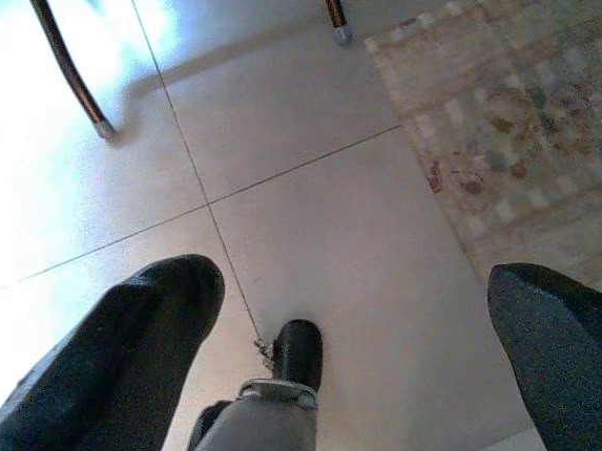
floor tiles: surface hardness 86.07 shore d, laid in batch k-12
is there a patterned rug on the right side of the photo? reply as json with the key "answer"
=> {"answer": "yes"}
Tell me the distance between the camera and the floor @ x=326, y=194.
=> About 649 mm.
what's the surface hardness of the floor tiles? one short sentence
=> the floor tiles have a surface hardness of 86.07 shore d.
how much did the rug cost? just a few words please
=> can't tell from the photo
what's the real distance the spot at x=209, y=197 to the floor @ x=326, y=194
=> About 181 mm.
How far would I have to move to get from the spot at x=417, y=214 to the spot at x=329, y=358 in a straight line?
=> About 254 mm.
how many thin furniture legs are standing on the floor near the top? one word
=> two
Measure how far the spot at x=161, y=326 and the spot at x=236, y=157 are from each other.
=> About 611 mm.
